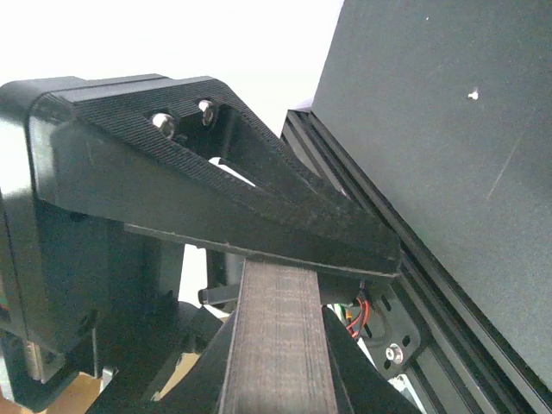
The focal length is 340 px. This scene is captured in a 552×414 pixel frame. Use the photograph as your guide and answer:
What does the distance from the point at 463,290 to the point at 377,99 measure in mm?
196

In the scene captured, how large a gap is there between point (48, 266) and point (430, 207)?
0.26 metres

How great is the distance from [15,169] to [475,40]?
0.27 m

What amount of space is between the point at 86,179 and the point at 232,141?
0.167 feet

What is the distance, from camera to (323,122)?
441 mm

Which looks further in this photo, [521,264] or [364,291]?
[364,291]

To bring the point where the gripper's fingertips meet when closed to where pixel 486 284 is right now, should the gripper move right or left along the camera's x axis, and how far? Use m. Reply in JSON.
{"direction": "right", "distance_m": 0.135}

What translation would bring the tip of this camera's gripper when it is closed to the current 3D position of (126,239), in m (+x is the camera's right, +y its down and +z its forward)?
(-0.047, -0.024, 0.007)

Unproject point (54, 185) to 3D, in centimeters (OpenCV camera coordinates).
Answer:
(-4.2, -0.4, 6.4)

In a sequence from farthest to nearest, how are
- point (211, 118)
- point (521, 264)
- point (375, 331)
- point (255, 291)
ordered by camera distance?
point (375, 331), point (521, 264), point (211, 118), point (255, 291)

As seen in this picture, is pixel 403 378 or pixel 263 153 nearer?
pixel 263 153

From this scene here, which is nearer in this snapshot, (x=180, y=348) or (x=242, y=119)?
(x=242, y=119)

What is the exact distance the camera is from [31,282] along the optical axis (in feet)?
0.25

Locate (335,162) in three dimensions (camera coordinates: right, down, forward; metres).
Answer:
(0.075, -0.055, 0.407)

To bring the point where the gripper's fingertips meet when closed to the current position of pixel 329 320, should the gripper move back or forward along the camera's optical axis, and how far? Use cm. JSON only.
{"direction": "back", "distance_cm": 1.9}

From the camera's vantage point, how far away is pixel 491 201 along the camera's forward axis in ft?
0.70

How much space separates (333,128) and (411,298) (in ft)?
0.74

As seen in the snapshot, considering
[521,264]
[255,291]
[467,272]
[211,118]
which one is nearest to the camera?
[255,291]

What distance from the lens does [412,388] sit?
0.872ft

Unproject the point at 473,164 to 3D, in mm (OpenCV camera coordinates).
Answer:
(137, -30, 228)

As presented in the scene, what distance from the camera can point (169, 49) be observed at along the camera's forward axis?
0.45 m

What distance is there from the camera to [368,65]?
0.35m

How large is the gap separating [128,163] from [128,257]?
0.05m

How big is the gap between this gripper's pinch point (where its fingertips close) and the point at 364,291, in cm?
24.3

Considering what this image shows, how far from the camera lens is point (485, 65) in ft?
0.73

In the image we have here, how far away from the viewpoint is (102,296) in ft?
0.32

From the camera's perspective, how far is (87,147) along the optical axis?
6.1 cm
